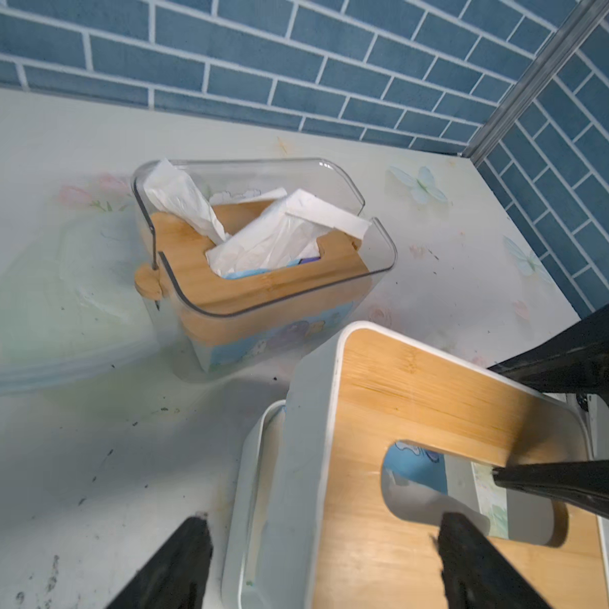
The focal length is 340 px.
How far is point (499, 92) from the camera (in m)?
0.665
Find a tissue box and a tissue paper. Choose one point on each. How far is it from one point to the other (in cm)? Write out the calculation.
Tissue box: at (245, 318), depth: about 21.3 cm
Tissue paper: at (279, 235), depth: about 24.7 cm
Gap across the image: about 5.9 cm
Depth gap = 24.7 - 21.3 = 3.4 cm
Straight-line distance = sqrt(gap across the image^2 + depth gap^2) = sqrt(5.9^2 + 3.4^2) = 6.8 cm
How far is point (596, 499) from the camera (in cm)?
14.5
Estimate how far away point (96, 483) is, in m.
0.225
